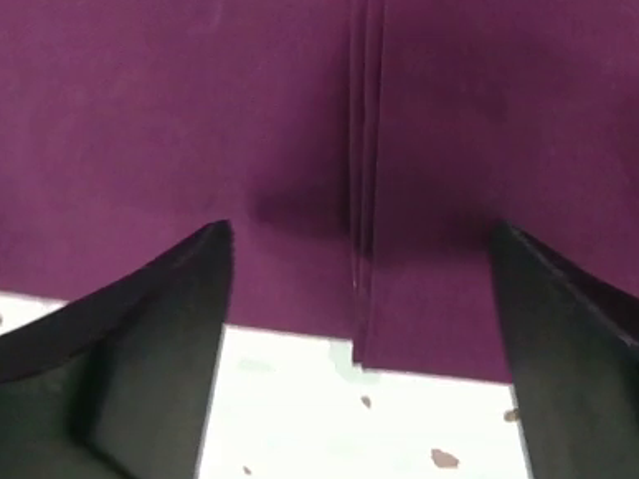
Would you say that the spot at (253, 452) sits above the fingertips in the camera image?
no
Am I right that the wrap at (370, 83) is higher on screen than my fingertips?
yes
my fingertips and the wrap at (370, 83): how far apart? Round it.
~0.04 m
